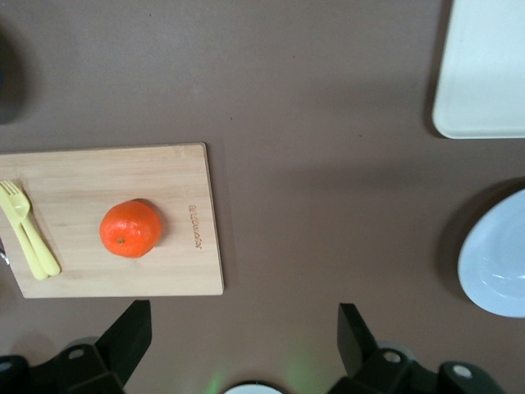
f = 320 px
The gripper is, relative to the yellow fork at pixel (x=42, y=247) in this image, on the right.
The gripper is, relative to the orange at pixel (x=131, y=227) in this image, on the right.
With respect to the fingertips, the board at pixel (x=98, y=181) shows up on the left side of the frame.
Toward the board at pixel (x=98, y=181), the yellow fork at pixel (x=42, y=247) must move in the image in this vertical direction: up.
